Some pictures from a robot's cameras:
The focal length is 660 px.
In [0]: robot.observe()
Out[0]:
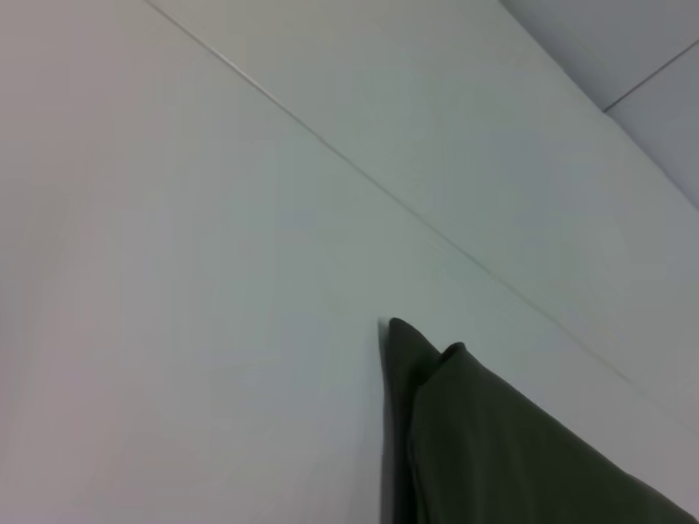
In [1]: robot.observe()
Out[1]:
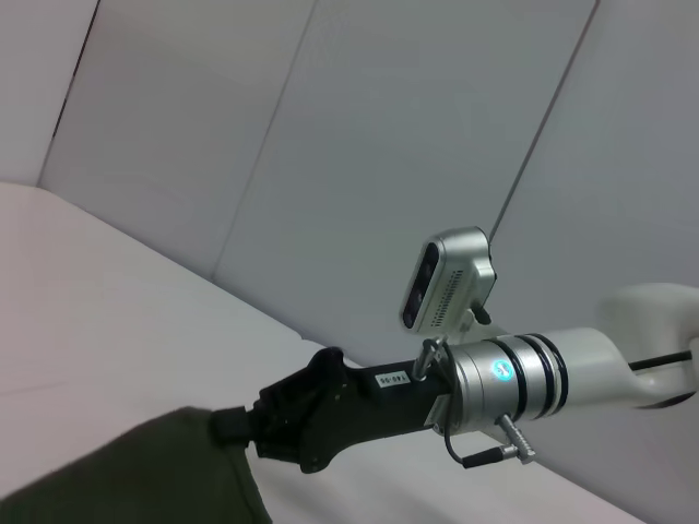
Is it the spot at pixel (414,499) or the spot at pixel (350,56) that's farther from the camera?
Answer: The spot at pixel (350,56).
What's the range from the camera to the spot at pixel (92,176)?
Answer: 1145 mm.
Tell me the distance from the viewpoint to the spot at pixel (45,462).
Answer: 449 mm.
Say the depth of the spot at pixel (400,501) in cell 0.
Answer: 236 mm.
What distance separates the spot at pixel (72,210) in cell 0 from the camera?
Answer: 207 mm.
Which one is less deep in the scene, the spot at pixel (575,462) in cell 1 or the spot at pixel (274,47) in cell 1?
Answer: The spot at pixel (575,462) in cell 1.
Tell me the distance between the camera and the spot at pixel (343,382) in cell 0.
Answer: 251 mm.
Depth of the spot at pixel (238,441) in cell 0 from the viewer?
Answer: 203 mm.
